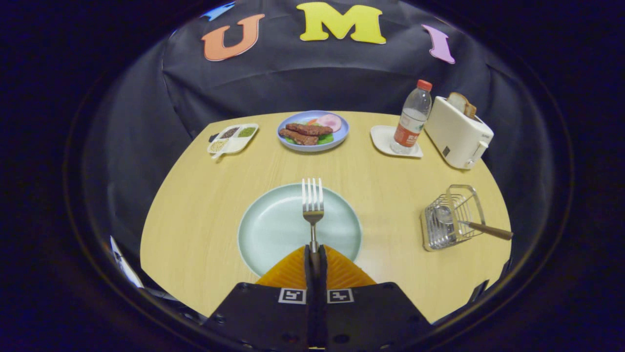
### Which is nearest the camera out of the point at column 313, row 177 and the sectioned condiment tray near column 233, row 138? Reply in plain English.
Between the point at column 313, row 177 and the sectioned condiment tray near column 233, row 138, the lens is nearest to the point at column 313, row 177.

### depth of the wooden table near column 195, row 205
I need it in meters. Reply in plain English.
The wooden table near column 195, row 205 appears at a camera distance of 0.30 m.

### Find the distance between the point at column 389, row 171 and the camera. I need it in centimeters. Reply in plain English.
From the lens, the point at column 389, row 171 is about 34 cm away.

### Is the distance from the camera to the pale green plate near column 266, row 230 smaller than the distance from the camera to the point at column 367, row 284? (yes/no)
No

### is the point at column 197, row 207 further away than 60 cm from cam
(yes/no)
No

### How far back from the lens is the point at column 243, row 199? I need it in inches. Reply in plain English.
The camera sees the point at column 243, row 199 at a depth of 12 in.

